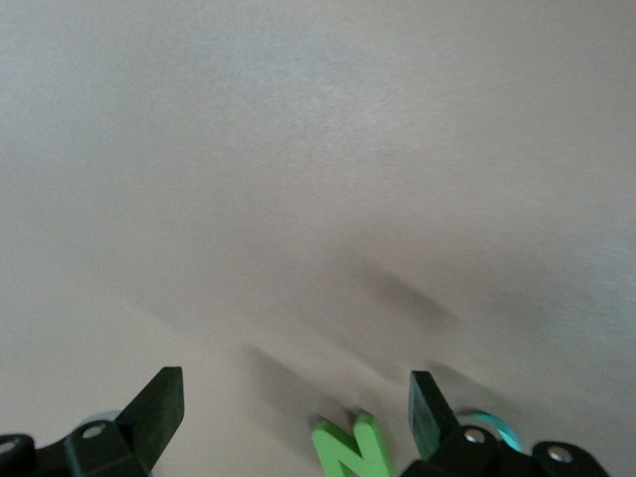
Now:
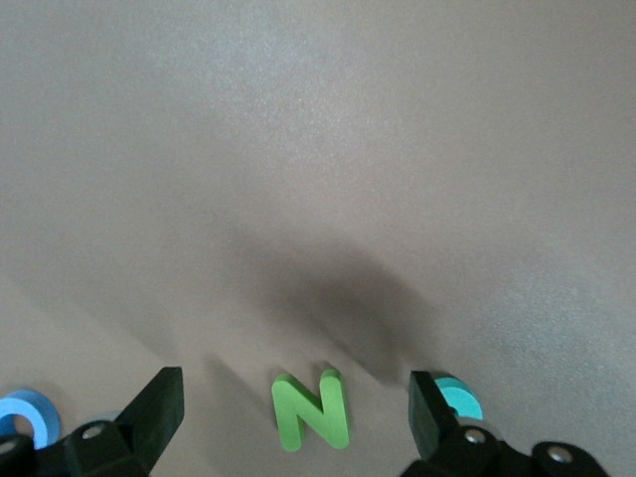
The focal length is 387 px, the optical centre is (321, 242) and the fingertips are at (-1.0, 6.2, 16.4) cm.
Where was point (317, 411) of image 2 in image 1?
[356, 456]
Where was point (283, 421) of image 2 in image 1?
[328, 468]
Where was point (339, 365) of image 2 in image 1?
[372, 409]
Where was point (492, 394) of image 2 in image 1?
[534, 429]
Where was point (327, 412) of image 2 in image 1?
[365, 456]
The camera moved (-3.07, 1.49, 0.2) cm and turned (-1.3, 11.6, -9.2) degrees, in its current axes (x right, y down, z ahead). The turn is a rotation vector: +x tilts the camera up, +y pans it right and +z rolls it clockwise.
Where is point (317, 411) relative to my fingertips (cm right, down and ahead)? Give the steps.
Same point in image 1: (356, 456)
Lens distortion: small
Corrected for the turn = (356, 456) rotated by (1.3, -11.6, 9.2) degrees = (244, 444)
Disparity in x = 244 - 317 = -73 px
Pixels from centre = 244 - 321 = -77 px
Depth = (focal length × move right - pixels from centre × move ahead) / disparity = (387 × (-3.07) - (-77) × 0.2) / (-73) = (-1188.09 - (-15.4)) / (-73) = -1172.69 / (-73) = 16.1 cm
Right of the camera = (x - centre x) × depth / focal length = (317 - 321) × 16.1 / 387 = -0.2 cm
Down from the camera = (y - centre y) × depth / focal length = (411 - 242) × 16.1 / 387 = 7.0 cm
Offset = (right, down, depth) - fingertips = (-0.2, 7.0, 16.1) - (-1.0, 6.2, 16.4) = (0.8, 0.8, -0.3) cm
Between the fingers? yes
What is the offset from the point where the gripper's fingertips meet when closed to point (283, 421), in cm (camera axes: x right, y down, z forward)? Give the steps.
Same point in image 1: (328, 468)
Lens distortion: small
Corrected for the turn = (328, 468) rotated by (1.3, -11.6, 9.2) degrees = (213, 454)
Disparity in x = 213 - 283 = -70 px
Pixels from centre = 213 - 321 = -108 px
Depth = (focal length × move right - pixels from centre × move ahead) / disparity = (387 × (-3.07) - (-108) × 0.2) / (-70) = (-1188.09 - (-21.6)) / (-70) = -1166.49 / (-70) = 16.7 cm
Right of the camera = (x - centre x) × depth / focal length = (283 - 321) × 16.7 / 387 = -1.6 cm
Down from the camera = (y - centre y) × depth / focal length = (421 - 242) × 16.7 / 387 = 7.7 cm
Offset = (right, down, depth) - fingertips = (-1.6, 7.7, 16.7) - (-1.0, 6.2, 16.4) = (-0.6, 1.5, 0.3) cm
Between the fingers? maybe
